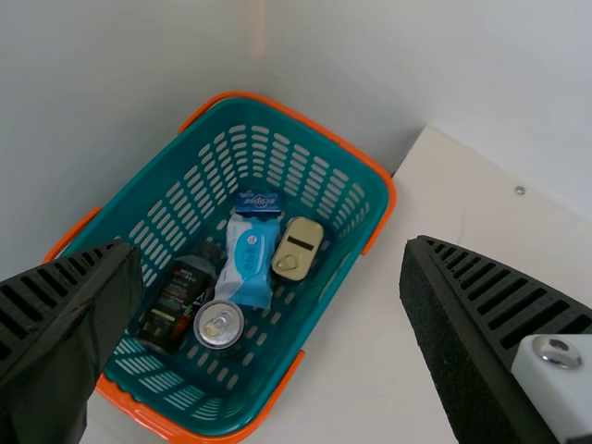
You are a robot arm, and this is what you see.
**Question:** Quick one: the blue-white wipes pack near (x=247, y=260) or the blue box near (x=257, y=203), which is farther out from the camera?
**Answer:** The blue box, it's more distant.

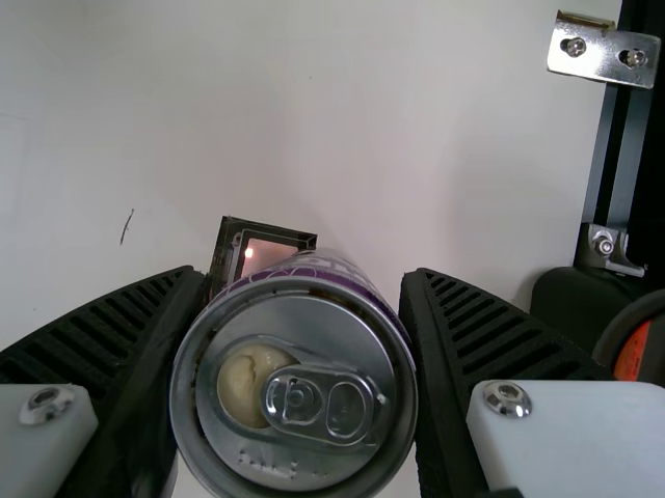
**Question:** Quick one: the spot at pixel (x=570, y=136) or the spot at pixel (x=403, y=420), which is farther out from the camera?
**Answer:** The spot at pixel (x=570, y=136), it's more distant.

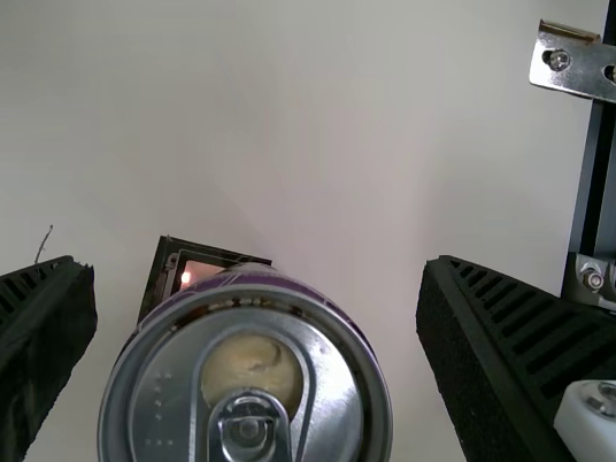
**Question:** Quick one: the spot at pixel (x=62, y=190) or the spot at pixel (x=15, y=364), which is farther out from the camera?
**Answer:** The spot at pixel (x=62, y=190), it's more distant.

